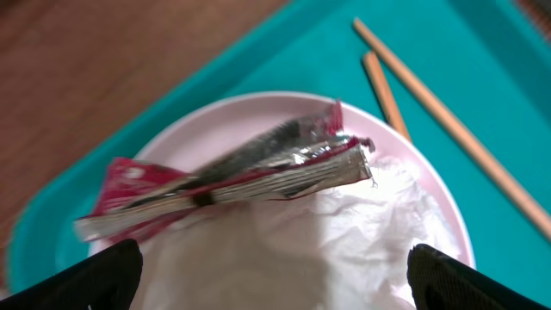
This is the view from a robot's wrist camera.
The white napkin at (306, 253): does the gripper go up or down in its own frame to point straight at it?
down
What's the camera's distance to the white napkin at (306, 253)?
147 mm
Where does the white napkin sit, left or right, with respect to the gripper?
right
